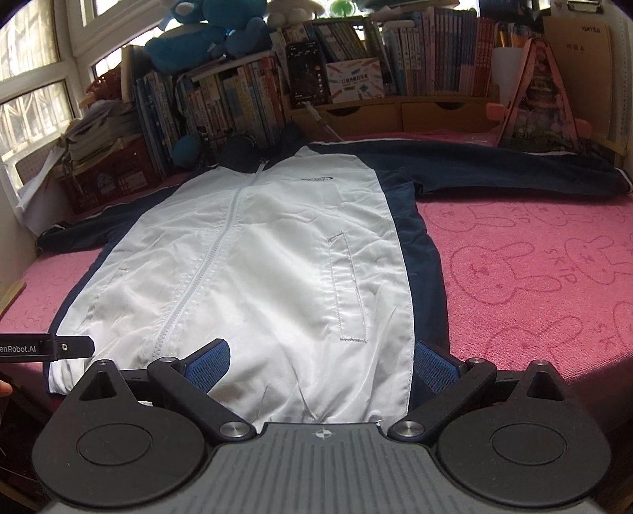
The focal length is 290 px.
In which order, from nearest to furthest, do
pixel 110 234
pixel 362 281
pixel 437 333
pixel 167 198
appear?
pixel 437 333, pixel 362 281, pixel 110 234, pixel 167 198

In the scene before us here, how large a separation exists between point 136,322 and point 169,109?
584 millimetres

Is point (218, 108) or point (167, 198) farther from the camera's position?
point (218, 108)

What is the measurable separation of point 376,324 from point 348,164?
306mm

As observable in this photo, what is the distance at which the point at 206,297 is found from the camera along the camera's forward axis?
0.24 m

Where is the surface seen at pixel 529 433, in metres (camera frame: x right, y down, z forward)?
(0.045, 0.035, 0.046)

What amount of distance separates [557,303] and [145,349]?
1.073 ft

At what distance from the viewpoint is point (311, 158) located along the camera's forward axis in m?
0.47

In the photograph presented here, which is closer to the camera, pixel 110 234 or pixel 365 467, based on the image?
pixel 365 467

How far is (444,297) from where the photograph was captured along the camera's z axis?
19.9 centimetres

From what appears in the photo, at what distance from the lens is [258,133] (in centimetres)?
63.4

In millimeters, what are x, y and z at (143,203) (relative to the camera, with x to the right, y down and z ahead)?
(-363, -141, 508)

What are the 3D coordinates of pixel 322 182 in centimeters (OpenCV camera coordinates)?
(-0.1, -12.2, 38.9)

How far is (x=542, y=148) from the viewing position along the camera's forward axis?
1.301 feet

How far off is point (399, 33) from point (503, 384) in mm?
669

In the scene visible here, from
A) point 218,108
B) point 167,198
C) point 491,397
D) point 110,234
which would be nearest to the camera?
point 491,397

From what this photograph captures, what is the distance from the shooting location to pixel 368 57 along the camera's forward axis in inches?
21.18

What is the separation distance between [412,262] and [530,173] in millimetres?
284

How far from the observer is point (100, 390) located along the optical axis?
0.07m

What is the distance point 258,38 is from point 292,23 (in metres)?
0.09

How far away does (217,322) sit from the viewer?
0.21 metres

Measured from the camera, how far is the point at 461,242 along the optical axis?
26.7cm

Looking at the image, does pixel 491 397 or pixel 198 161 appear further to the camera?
pixel 198 161
